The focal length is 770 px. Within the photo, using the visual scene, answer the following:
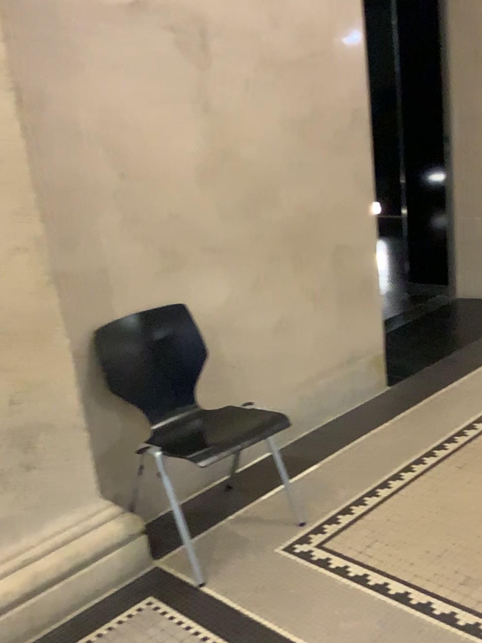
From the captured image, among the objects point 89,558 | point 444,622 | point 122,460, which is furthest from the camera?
point 122,460

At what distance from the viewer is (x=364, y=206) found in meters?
3.72

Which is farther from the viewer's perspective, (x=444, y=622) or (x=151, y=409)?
(x=151, y=409)

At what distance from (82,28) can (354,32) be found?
4.67 ft

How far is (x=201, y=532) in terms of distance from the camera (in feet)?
9.29

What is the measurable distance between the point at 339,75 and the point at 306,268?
2.82 ft

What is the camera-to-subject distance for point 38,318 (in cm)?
239

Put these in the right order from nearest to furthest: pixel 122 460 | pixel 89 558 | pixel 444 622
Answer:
1. pixel 444 622
2. pixel 89 558
3. pixel 122 460

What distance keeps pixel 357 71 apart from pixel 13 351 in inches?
83.3

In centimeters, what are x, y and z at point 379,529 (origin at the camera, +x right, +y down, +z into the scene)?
(49, 74, 271)

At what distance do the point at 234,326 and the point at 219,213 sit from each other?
0.47 m

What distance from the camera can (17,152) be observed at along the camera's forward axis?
2265 mm

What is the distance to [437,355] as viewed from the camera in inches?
175

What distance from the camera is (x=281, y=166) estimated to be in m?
3.31

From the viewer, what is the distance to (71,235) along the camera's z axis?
103 inches

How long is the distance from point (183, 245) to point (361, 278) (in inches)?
44.2

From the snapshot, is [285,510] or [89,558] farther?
[285,510]

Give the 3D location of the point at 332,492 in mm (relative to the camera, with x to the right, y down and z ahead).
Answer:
(362, 677, 3011)

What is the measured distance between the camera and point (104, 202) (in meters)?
2.71

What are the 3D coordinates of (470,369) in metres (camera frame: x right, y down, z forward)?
(1.22, 0.26, 4.09)

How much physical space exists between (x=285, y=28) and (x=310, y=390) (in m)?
1.58

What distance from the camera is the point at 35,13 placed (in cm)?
245
